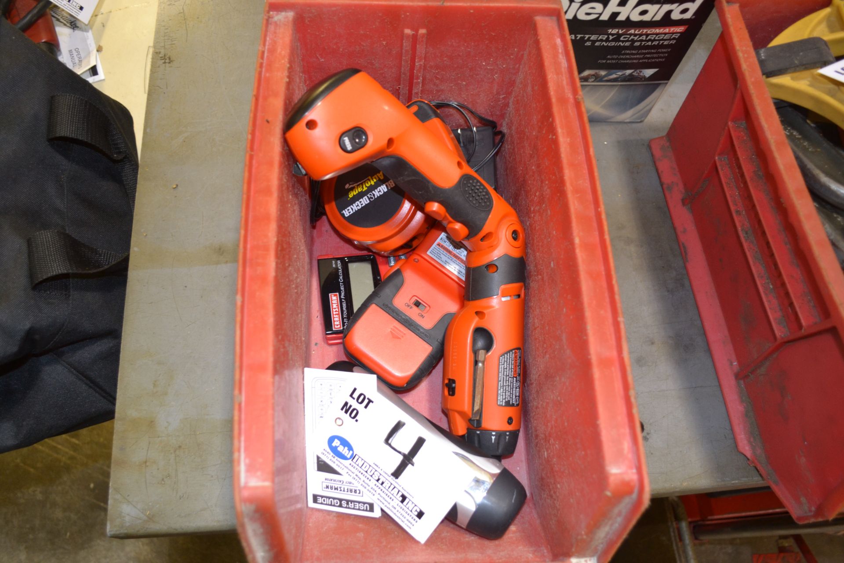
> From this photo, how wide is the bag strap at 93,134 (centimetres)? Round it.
I'd estimate 3 cm.
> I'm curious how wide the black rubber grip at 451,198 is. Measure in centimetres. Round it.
Around 3 cm, I'd say.
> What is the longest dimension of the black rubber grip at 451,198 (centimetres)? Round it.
About 10 cm, I think.
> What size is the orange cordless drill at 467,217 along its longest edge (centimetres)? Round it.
About 33 cm, I think.
